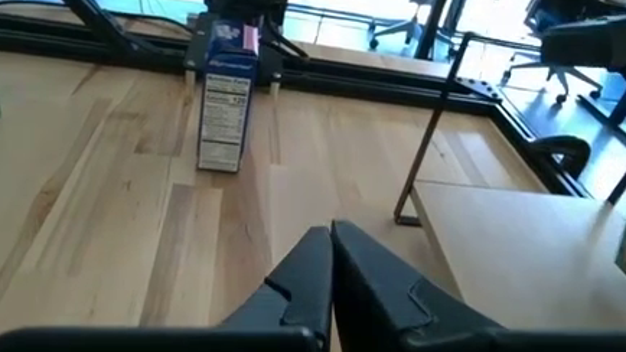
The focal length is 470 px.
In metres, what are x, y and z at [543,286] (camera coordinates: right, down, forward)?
(0.162, 0.078, 0.342)

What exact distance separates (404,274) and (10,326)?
0.289 meters

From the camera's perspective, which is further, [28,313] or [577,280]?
[577,280]

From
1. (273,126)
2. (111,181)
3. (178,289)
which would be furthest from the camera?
(273,126)

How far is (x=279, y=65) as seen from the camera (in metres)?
0.607

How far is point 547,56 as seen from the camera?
0.842ft

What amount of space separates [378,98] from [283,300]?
0.591 metres

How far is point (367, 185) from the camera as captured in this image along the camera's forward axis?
47.6 cm

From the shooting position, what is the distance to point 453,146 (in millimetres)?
579

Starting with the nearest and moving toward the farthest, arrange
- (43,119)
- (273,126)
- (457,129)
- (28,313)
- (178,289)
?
(28,313), (178,289), (43,119), (273,126), (457,129)

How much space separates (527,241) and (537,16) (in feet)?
11.387

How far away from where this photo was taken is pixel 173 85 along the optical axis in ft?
1.836

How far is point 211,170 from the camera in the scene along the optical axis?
1.440 feet

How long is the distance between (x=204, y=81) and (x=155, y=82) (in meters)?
0.202

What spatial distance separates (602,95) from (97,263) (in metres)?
3.895

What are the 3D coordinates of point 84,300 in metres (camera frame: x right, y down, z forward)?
(-0.150, 0.082, 0.300)

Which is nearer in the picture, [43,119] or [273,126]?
[43,119]

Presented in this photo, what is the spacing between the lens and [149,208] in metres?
0.382

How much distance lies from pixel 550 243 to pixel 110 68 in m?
0.510

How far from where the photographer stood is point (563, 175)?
54.5 centimetres

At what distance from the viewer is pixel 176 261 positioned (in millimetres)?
344

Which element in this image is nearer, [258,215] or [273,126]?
[258,215]

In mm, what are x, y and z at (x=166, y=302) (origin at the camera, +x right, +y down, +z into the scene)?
(-99, 85, 314)
